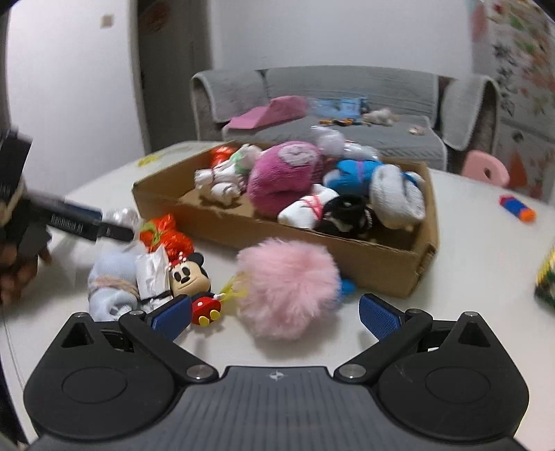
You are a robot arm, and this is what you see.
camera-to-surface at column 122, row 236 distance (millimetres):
246
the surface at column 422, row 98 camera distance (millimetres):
1175
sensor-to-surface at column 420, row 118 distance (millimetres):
1187
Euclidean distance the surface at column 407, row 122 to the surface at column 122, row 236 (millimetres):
1443
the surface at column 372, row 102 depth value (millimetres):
1334
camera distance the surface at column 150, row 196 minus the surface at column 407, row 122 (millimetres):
-937
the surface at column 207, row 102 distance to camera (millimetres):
1305
